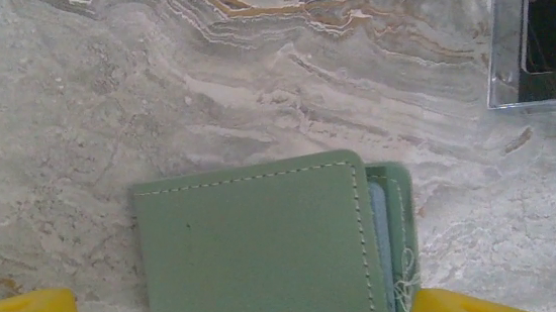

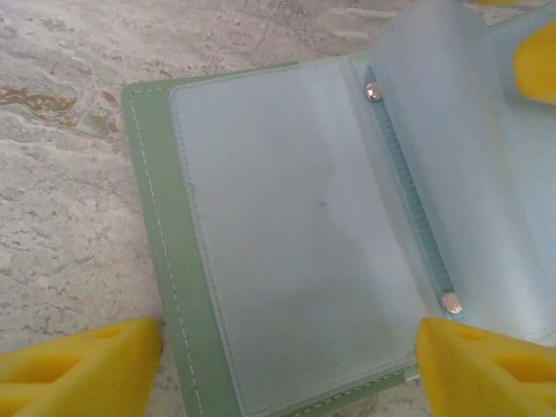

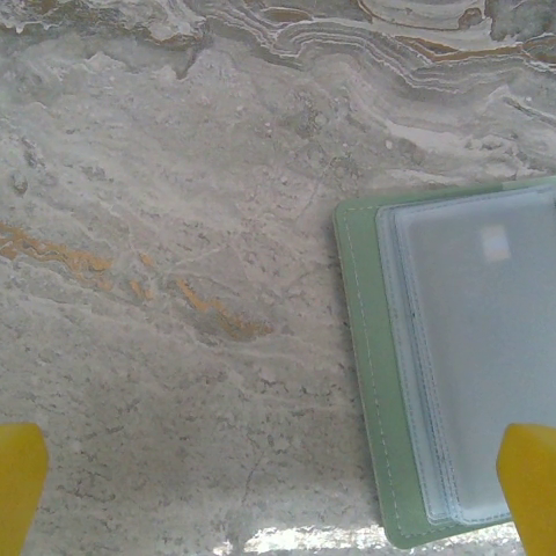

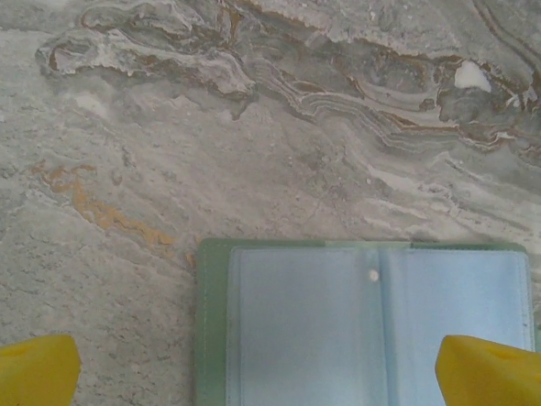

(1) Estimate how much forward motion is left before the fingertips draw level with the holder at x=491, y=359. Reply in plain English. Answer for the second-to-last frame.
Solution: About 4.4 cm, forward only.
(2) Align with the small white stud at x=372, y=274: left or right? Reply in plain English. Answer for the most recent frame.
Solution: Right, judging by the image.
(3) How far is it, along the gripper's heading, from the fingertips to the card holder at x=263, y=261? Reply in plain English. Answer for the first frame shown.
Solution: Looks like 1.6 cm.
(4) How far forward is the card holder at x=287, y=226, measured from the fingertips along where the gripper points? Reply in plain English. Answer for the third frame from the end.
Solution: The card holder at x=287, y=226 is 2.5 cm ahead.
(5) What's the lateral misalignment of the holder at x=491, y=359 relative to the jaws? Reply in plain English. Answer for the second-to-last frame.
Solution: About 6.6 cm right.
